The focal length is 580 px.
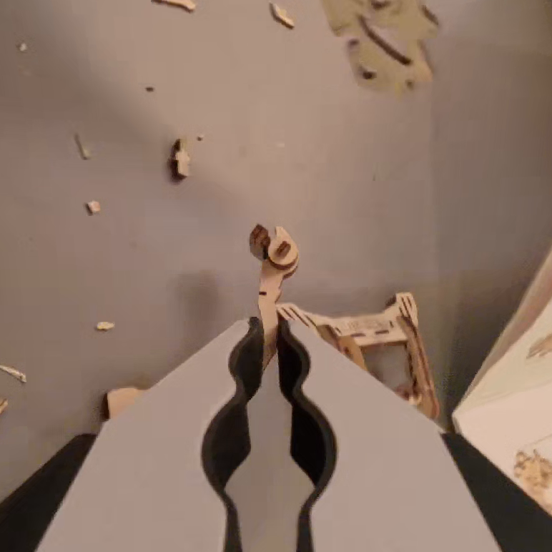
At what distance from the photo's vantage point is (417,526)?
0.240 feet

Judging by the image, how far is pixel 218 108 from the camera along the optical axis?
0.18m

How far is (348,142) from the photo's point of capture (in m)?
0.21

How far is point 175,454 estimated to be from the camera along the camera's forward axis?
86mm

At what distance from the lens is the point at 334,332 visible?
0.580 ft

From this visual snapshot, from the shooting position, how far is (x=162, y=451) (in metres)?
0.09

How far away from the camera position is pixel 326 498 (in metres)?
0.08

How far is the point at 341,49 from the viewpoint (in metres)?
0.21
